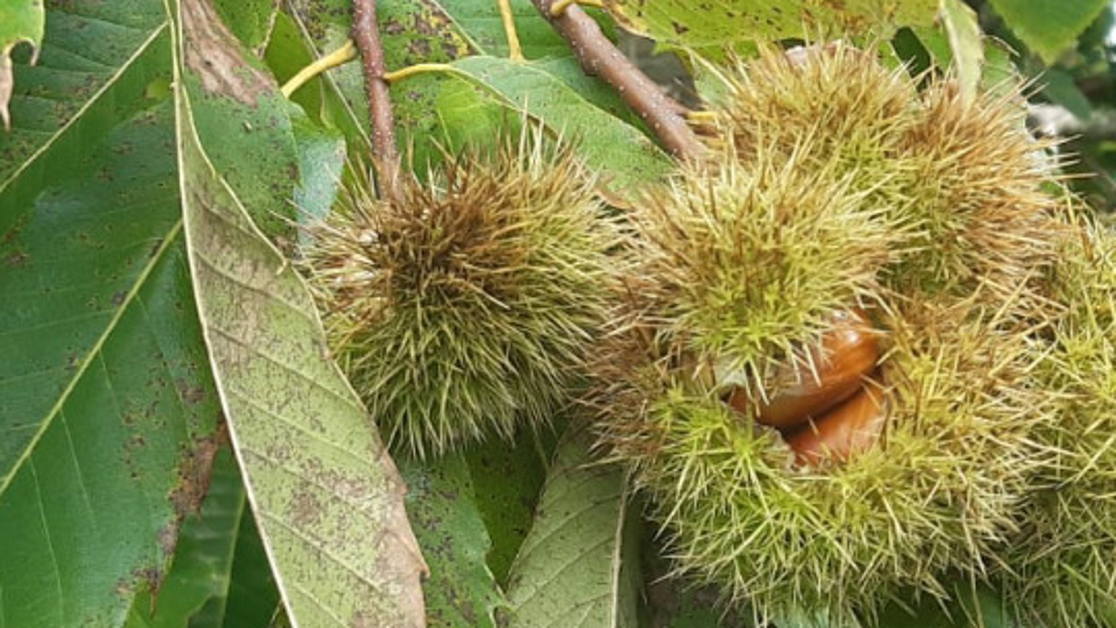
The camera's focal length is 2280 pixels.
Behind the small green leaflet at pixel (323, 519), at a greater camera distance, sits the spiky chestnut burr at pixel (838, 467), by 5cm.
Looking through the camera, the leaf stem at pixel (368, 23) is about 39cm away.
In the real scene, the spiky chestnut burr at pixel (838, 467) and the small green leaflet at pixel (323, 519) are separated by 10cm, point to point.
